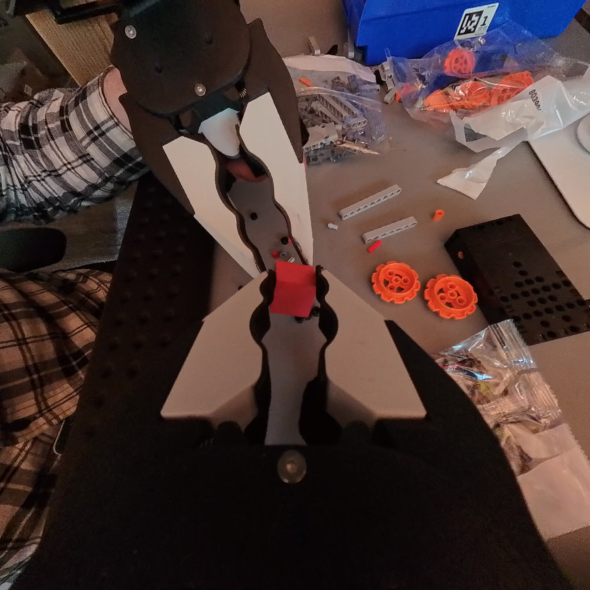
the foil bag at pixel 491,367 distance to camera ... 17.7 centimetres.
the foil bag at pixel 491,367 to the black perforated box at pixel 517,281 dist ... 7.2 centimetres.
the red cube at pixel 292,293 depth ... 14.5 centimetres.
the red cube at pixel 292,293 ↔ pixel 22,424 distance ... 25.4 centimetres.
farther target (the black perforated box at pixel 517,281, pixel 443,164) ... Pixel 443,164.
